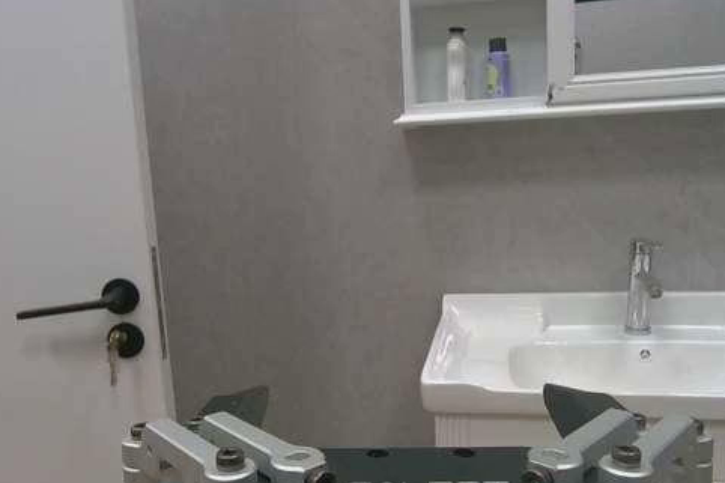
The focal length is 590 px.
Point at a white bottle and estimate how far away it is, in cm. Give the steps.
Position in the image: (456, 33)
Opposite edges: (457, 27), (457, 101)
Apparent span = 101 - 27 = 74 px
Actual span ~ 14.2 cm
Depth = focal length * actual span / apparent span = 590 * 14.2 / 74 = 113.2 cm
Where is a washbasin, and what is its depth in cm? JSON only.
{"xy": [721, 357], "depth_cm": 108.7}
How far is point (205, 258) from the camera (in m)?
1.387
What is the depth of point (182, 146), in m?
1.352
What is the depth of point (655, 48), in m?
1.070
